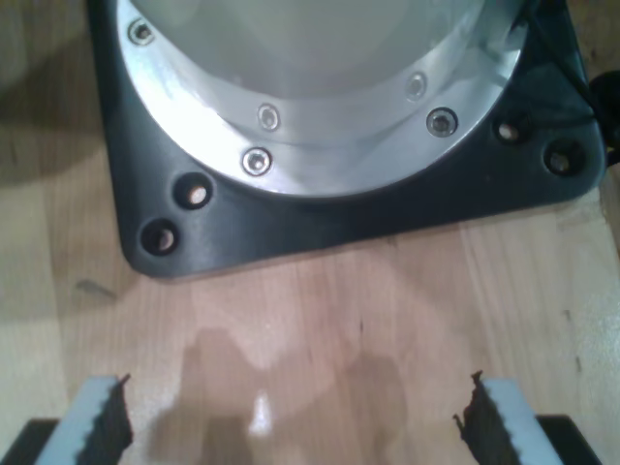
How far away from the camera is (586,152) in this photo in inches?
6.73

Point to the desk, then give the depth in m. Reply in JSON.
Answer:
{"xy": [320, 320], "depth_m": 0.177}

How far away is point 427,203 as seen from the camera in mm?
173

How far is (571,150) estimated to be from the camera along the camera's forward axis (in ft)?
0.567

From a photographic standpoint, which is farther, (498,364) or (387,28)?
(498,364)

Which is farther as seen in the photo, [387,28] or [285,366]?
[285,366]

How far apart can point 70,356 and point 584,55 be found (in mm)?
181

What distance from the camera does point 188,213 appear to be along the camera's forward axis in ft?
0.588

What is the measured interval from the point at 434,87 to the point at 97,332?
123 millimetres

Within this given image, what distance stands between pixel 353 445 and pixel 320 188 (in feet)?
0.244

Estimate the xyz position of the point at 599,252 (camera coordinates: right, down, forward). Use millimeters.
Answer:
(83, 4, 173)

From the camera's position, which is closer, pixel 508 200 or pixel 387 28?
pixel 387 28

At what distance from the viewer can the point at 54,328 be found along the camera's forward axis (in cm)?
18.4

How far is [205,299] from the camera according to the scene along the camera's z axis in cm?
18.1

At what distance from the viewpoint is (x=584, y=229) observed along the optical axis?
174 millimetres

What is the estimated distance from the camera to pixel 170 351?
0.589ft

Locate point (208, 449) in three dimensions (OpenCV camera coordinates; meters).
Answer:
(-0.030, 0.062, 0.174)

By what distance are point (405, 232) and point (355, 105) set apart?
0.145 ft
